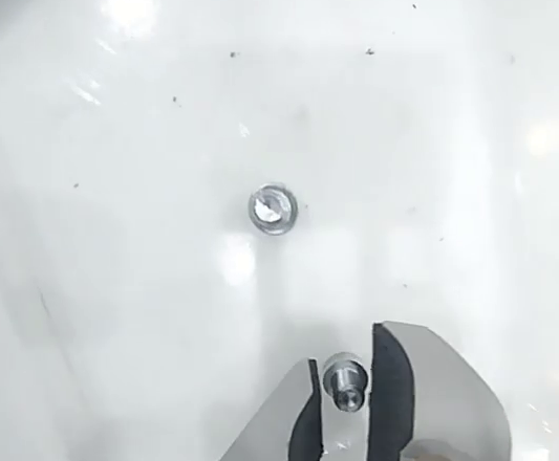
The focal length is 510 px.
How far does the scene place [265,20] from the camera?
138mm

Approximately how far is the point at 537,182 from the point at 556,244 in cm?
1.9

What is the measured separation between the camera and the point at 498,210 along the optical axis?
0.14 m

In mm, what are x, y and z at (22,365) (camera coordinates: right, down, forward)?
(-72, 38, 148)

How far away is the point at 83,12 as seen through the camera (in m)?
0.14

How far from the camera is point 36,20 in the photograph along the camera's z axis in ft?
0.46

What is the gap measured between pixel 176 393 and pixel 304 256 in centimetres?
5.5

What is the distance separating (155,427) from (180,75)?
9.8cm

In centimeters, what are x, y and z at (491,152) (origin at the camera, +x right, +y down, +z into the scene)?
(5.8, -2.2, 13.8)

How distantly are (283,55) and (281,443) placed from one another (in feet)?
0.32

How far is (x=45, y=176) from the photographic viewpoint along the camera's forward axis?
0.14m

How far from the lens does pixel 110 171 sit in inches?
5.62

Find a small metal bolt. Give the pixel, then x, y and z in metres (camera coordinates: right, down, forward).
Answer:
(344, 391), at (0.014, 0.038, 0.113)

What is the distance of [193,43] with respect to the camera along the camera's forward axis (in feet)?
0.46

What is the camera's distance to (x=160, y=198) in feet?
0.47
